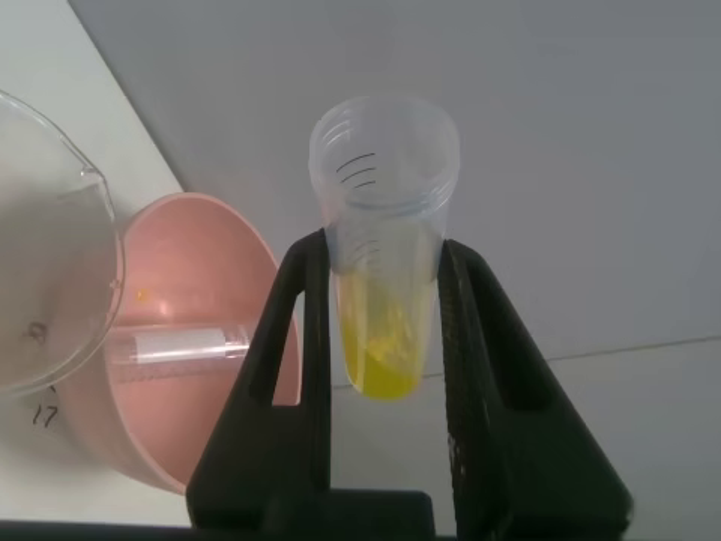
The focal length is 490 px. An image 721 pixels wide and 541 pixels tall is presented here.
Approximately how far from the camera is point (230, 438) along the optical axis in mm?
74

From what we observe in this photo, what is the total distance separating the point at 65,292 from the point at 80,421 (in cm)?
5.5

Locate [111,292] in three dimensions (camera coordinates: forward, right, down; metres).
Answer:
(0.175, -0.091, 0.008)

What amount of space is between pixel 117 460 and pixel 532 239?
0.272 metres

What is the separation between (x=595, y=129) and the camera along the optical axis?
28.3 cm

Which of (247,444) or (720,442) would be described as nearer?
(247,444)

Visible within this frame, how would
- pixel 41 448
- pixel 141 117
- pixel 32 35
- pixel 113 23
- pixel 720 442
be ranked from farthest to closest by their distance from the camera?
pixel 720 442 > pixel 141 117 > pixel 113 23 > pixel 32 35 > pixel 41 448

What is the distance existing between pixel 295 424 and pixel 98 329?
131 millimetres

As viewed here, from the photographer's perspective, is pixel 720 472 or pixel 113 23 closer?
pixel 113 23

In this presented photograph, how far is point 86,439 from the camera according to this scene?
0.198 m

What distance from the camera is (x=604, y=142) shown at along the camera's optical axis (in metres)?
0.287

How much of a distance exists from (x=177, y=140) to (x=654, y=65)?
0.285m

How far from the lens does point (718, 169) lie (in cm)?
28.9

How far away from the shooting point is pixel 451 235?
336 mm

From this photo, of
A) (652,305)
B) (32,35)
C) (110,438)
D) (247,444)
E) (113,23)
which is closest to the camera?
(247,444)

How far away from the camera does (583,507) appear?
6.5cm

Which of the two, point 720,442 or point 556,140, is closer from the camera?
point 556,140

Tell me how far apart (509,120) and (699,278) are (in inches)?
6.85

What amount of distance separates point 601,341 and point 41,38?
16.38 inches

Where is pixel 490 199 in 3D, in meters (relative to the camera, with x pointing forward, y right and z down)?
(0.316, 0.083, -0.046)

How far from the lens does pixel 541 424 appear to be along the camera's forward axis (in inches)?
2.99

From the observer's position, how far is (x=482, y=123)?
0.289 m

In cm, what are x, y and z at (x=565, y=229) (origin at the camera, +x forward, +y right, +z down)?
(32.2, 13.3, -2.7)
